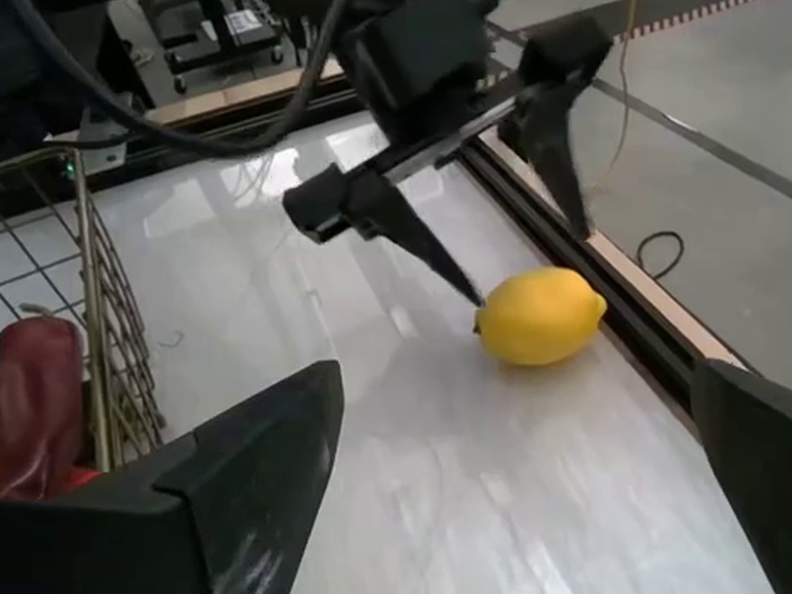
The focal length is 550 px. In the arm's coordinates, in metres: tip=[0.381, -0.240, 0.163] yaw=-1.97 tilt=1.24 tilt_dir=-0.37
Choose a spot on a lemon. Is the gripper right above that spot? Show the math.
Lemon: pixel (540, 315)
Going straight down, the gripper lands: below the image
Gap right in the image ≈ 0.016 m
Gap up in the image ≈ 0.141 m
Image right, in the arm's axes = (cos(yaw), sin(yaw)) = (cos(-1.97), sin(-1.97)) = (-0.389, -0.921)
Image up, in the arm's axes = (-sin(yaw), cos(yaw)) = (0.921, -0.389)
Move = gap right · image right + gap up · image up = 0.016 · (-0.389, -0.921) + 0.141 · (0.921, -0.389) = (0.124, -0.070) m
Target = tip + move = (0.381, -0.240) + (0.124, -0.070) = (0.505, -0.310) m
Length of the move = √(0.124² + (-0.070)²) = 0.142 m
Lined up (within 0.02 m)? 0.142 ≥ 0.02, so no
